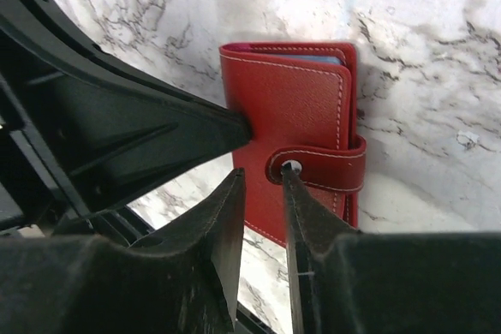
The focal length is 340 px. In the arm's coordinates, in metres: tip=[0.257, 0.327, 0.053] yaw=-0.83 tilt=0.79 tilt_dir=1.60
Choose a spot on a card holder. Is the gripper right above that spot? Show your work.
Card holder: at (292, 109)
Going straight down, the gripper lands at: (278, 167)
Error right in the image ≈ 0.003 m
Error up in the image ≈ 0.027 m
Image right, in the arm's axes = (cos(yaw), sin(yaw)) = (cos(-0.83), sin(-0.83)) = (0.675, -0.738)
Image up, in the arm's axes = (-sin(yaw), cos(yaw)) = (0.738, 0.675)
Move = error right × image right + error up × image up = 0.003 × (0.675, -0.738) + 0.027 × (0.738, 0.675) = (0.022, 0.016) m
New position = tip + move = (0.257, 0.327) + (0.022, 0.016) = (0.279, 0.343) m
Distance to move = √(0.022² + 0.016²) = 0.027 m
Lined up (within 0.02 m)? 0.027 ≥ 0.02, so no
